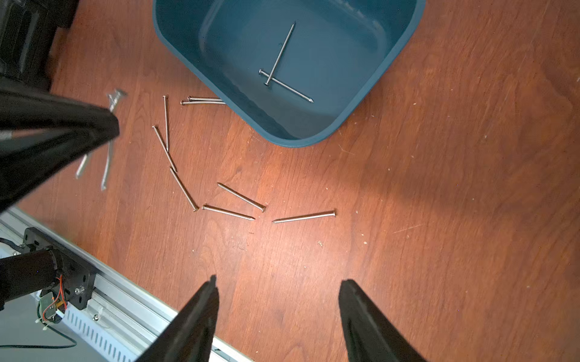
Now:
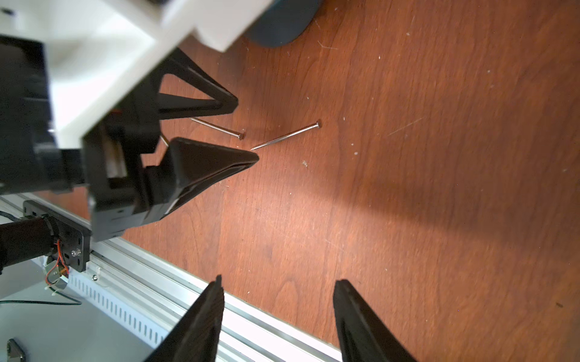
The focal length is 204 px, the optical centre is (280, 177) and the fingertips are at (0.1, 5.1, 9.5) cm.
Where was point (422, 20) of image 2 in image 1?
[423, 148]
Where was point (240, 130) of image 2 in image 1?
[263, 203]
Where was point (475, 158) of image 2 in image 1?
[462, 265]
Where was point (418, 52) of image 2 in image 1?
[420, 172]
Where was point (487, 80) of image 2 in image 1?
[472, 205]
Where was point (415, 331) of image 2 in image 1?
out of view
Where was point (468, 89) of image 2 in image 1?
[457, 209]
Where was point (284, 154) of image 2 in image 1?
[302, 231]
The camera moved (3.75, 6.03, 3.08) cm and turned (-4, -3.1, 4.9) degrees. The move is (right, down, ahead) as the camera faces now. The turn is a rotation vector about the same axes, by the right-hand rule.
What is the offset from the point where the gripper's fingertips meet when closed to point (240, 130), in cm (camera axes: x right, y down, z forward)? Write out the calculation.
Match in image 1: (263, 203)
Lens distortion: small, but non-square pixels can throw off triangulation
Depth by eye ≈ 21.7 cm
Right of the camera ≈ -4.3 cm
Down from the camera ≈ -4.7 cm
Offset = (right, down, depth) - fingertips = (-4.3, -4.7, 21.7) - (0.1, 5.1, 9.5) = (-4.4, -9.8, 12.2) cm
Between the fingers? no
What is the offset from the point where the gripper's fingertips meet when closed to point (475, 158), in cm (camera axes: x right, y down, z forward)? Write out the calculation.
Match in image 1: (462, 265)
Lens distortion: small, but non-square pixels can throw off triangulation
Depth by eye ≈ 15.1 cm
Right of the camera = (x - centre x) × depth / focal length = (475 - 280) × 15.1 / 204 = 14.4 cm
Down from the camera = (y - centre y) × depth / focal length = (158 - 177) × 15.1 / 204 = -1.4 cm
Offset = (right, down, depth) - fingertips = (14.4, -1.4, 15.1) - (0.1, 5.1, 9.5) = (14.3, -6.5, 5.6) cm
Between the fingers? no
